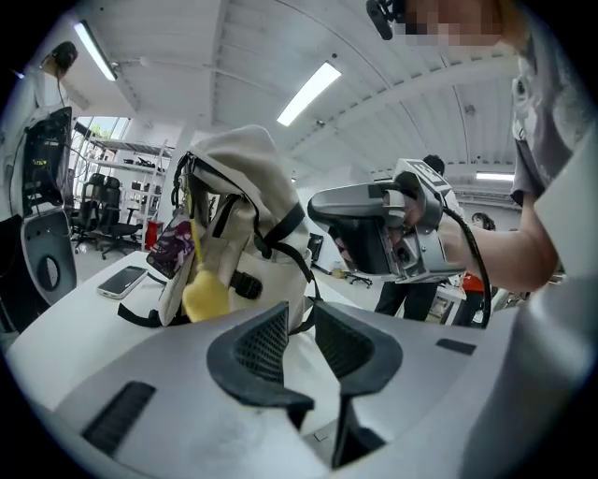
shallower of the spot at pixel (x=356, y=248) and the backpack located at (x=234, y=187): spot at pixel (x=356, y=248)
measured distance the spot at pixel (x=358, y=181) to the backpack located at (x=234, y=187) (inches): 145.9
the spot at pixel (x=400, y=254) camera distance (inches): 5.2
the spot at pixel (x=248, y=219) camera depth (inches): 7.9
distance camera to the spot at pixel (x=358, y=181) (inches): 130.1
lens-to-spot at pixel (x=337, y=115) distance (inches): 71.7
